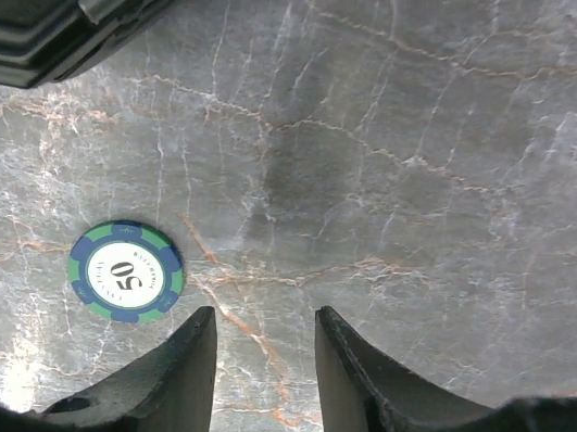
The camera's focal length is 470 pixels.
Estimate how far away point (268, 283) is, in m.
0.173
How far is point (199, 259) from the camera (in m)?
0.167
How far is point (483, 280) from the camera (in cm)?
17.7
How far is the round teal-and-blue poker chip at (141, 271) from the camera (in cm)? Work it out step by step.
True span ~ 4.0 cm
Opposite edges: (69, 271), (183, 271)
Span in pixels = 183 - 69 = 114 px
Depth = focal length * true span / span in pixels = 470 * 4.0 / 114 = 16.5 cm
